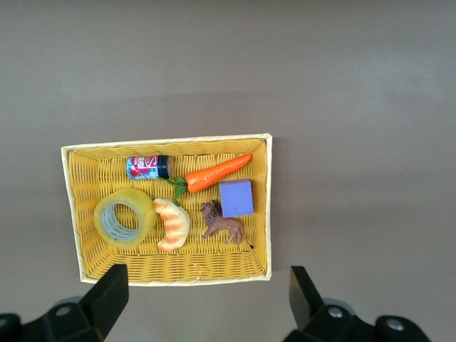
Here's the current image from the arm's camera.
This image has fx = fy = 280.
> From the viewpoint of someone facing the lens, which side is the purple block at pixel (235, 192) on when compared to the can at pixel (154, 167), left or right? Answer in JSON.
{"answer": "left"}
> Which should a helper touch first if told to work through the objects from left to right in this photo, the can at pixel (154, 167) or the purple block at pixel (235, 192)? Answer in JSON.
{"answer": "the can"}
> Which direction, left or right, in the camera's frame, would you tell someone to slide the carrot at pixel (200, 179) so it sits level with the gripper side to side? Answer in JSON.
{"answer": "right"}
